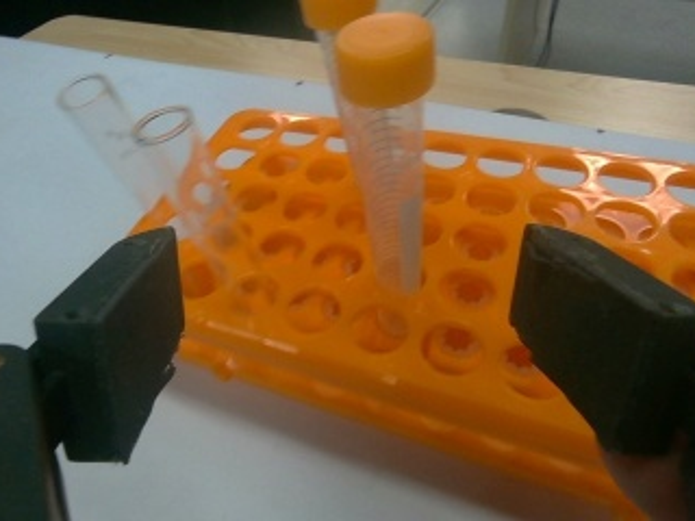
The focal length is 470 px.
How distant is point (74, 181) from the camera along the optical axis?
0.291m

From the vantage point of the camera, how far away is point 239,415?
18.2cm

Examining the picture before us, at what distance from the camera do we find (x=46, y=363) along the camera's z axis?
64mm

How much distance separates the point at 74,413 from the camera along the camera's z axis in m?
0.066

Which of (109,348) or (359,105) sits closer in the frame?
(109,348)

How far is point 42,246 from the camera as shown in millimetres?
254

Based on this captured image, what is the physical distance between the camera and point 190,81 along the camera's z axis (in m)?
0.365

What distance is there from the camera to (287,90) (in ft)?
1.130

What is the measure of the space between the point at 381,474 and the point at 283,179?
120 mm

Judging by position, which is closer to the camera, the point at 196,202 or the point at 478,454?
the point at 196,202

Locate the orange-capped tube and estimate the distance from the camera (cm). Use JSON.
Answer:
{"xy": [387, 163], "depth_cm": 11.3}

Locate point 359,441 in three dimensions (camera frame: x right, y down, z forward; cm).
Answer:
(0.4, 6.6, 17.3)

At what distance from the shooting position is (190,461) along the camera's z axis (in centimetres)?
17.2

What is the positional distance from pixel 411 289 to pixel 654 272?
3.05 inches

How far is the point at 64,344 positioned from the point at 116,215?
22.7 cm

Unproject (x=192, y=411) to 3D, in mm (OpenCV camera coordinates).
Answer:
(-62, 60, 185)

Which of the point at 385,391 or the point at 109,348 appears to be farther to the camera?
the point at 385,391

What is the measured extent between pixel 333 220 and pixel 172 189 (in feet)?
0.240
